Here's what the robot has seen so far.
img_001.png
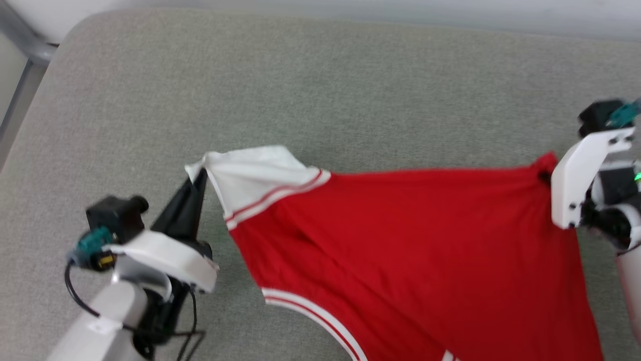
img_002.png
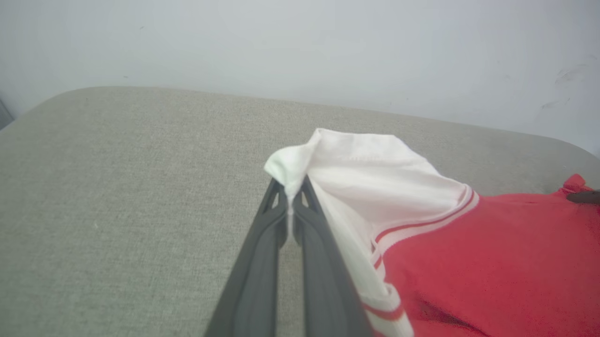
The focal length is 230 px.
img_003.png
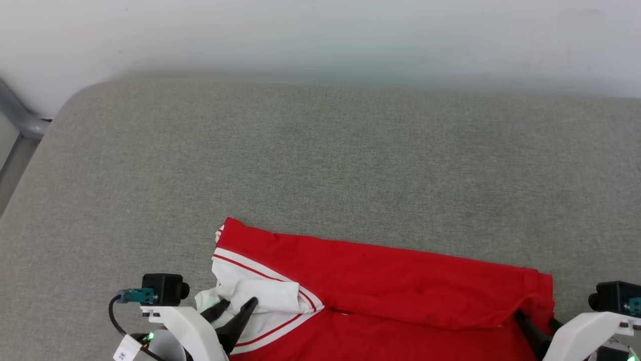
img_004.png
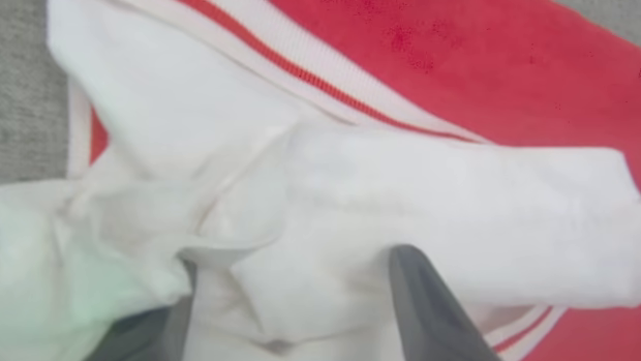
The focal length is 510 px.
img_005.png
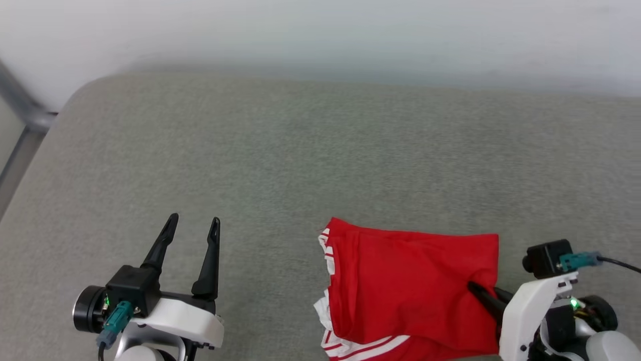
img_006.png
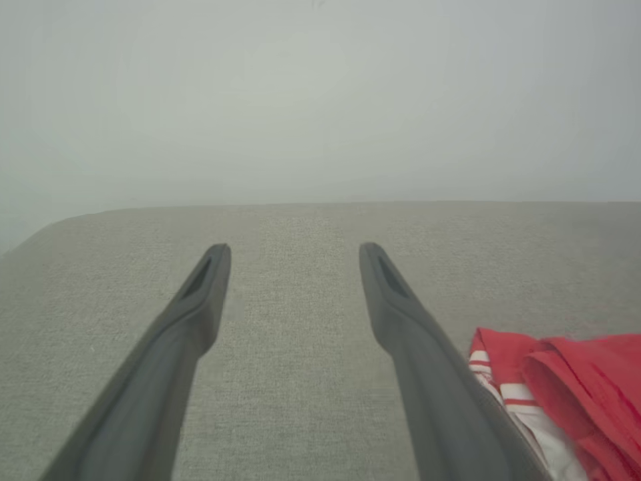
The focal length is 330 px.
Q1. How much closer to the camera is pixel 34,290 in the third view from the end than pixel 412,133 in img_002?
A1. 28.0 centimetres.

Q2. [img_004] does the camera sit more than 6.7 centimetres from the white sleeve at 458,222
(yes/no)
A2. Yes.

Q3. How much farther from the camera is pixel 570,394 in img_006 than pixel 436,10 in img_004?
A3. 4.2 centimetres.

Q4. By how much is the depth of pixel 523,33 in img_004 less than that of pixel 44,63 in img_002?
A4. 31.4 centimetres.

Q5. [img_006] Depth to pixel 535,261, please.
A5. 34.8 centimetres.

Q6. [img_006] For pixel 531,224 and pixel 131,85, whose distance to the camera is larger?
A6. Pixel 131,85.

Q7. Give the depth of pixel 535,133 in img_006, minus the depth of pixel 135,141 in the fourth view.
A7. 50.0 centimetres.

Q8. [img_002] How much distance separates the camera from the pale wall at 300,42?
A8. 48.8 centimetres.

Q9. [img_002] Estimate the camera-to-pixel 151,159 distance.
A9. 24.4 centimetres.

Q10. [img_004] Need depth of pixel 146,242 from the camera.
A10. 9.3 centimetres.

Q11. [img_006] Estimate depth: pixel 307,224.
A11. 41.6 centimetres.

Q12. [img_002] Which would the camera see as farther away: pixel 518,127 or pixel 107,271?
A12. Pixel 518,127.

